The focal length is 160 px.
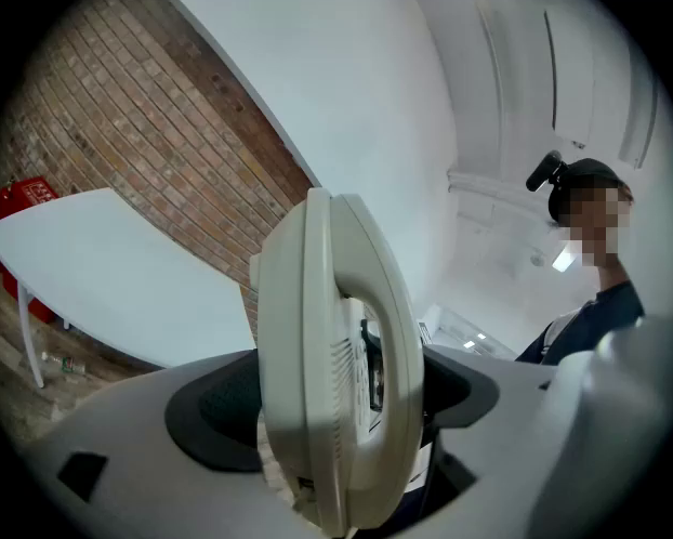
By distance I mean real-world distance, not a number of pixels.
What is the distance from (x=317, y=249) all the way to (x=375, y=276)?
0.109 feet

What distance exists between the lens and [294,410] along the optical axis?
6.7cm

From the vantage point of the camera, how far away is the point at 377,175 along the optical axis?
0.900 meters

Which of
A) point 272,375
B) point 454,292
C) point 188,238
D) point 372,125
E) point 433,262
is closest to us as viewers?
point 272,375

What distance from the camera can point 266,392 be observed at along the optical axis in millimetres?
74

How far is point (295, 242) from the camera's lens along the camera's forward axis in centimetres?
9.0

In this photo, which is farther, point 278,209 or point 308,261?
point 278,209

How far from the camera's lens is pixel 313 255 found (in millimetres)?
84

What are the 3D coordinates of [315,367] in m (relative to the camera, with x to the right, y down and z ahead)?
(-0.010, 0.046, 0.070)

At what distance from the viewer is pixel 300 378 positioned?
0.071 m

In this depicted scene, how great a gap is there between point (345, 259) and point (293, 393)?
7.5 centimetres

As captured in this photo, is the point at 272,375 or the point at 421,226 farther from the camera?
the point at 421,226

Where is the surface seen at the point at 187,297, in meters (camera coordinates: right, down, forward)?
(-0.543, 0.101, 0.472)

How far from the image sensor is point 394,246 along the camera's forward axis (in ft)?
4.389

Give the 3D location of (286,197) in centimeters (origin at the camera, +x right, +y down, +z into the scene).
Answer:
(-26.6, -38.0, 80.0)

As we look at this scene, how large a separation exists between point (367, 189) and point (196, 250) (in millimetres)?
975

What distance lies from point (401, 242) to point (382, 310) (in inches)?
57.39

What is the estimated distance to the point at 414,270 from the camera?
1.818m

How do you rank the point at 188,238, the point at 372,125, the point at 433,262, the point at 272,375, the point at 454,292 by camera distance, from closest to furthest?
the point at 272,375
the point at 188,238
the point at 372,125
the point at 433,262
the point at 454,292

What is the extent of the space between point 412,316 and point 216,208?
860mm

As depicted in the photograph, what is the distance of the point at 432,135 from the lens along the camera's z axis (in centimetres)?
100.6

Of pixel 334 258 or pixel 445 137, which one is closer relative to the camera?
pixel 334 258

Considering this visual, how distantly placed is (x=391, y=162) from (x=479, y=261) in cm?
260.8
